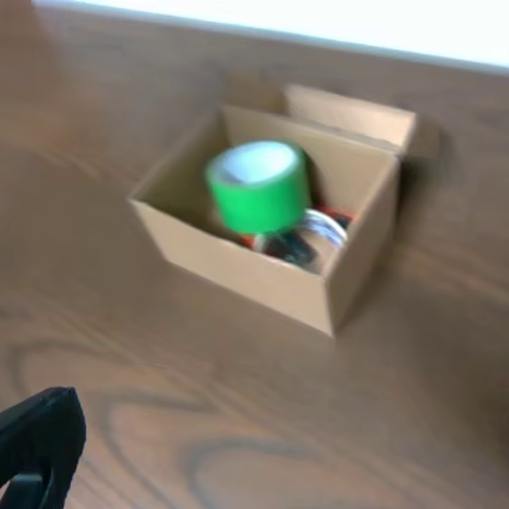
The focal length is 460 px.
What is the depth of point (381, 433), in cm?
35.3
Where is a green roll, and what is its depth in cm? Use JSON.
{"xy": [256, 178], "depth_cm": 41.2}
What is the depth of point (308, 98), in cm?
51.6
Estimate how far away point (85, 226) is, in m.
0.515
